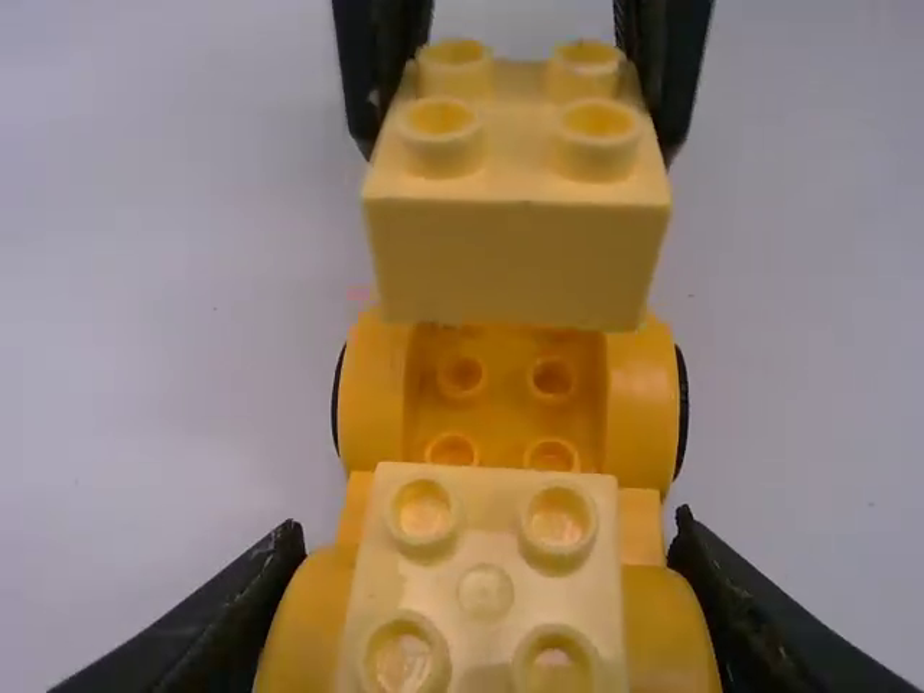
The image puts the yellow block at pixel x=517, y=191 at a depth of 6.1 centimetres.
Side to side, the width of the yellow block at pixel x=517, y=191 is about 3.3 centimetres.
The distance from the camera to the paler block at pixel x=485, y=578 is 6.5 centimetres.
